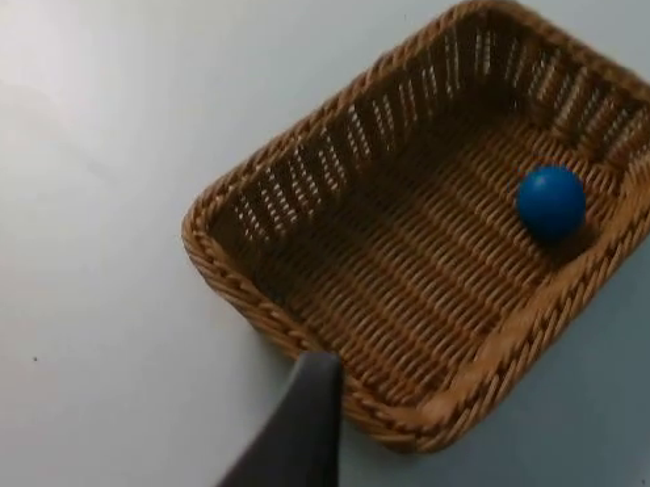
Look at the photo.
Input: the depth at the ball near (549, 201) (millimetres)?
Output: 488 millimetres.
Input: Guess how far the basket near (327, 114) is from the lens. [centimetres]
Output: 49.7 centimetres.
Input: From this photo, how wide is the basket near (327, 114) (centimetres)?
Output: 19.8 centimetres.
